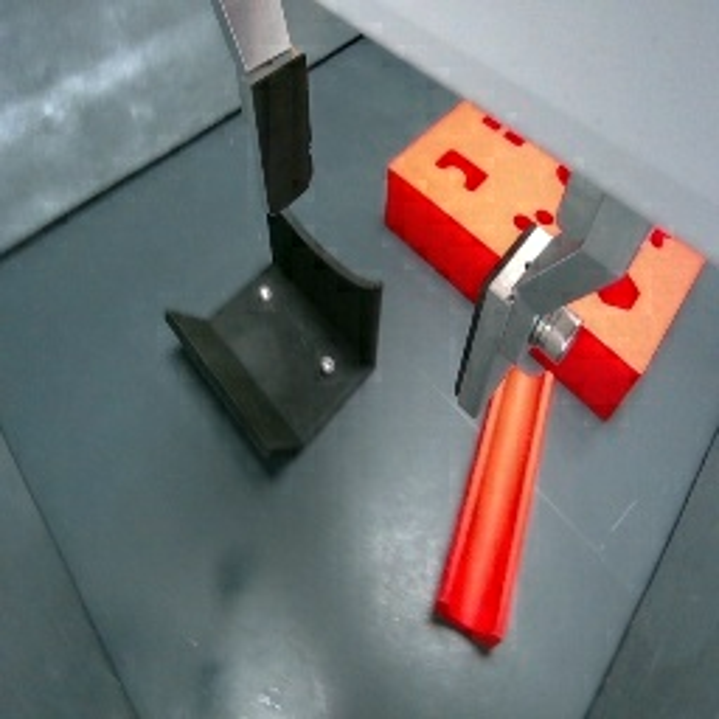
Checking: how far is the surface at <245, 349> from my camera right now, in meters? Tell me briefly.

The depth of the surface at <245, 349> is 0.343 meters.

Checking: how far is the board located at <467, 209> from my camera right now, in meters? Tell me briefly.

The depth of the board located at <467, 209> is 0.355 meters.

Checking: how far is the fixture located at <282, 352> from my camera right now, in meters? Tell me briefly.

The depth of the fixture located at <282, 352> is 0.342 meters.

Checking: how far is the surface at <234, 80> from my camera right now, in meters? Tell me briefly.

The depth of the surface at <234, 80> is 0.482 meters.

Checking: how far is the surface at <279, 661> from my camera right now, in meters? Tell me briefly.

The depth of the surface at <279, 661> is 0.254 meters.

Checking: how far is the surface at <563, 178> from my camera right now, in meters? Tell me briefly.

The depth of the surface at <563, 178> is 0.396 meters.

